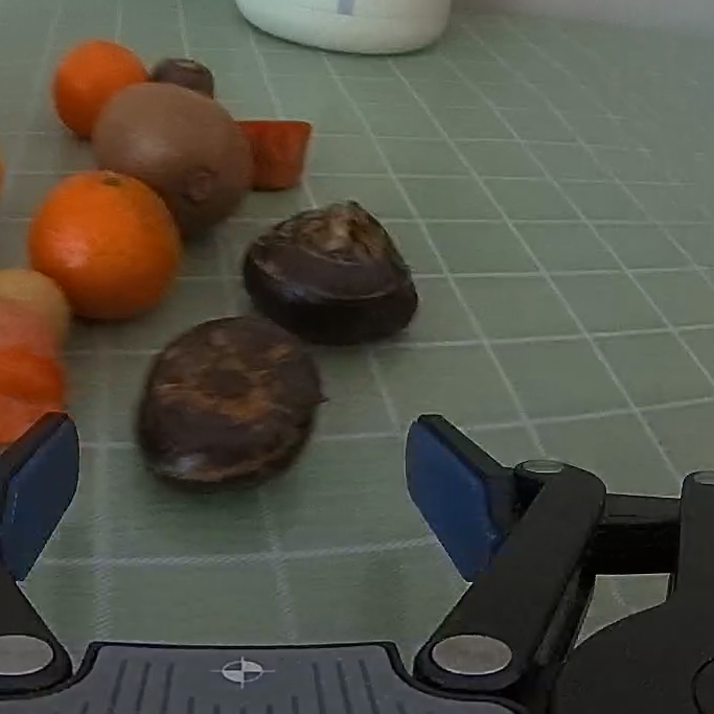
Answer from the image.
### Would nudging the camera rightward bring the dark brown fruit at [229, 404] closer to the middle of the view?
no

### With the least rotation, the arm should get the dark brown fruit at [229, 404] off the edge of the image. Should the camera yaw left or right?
right

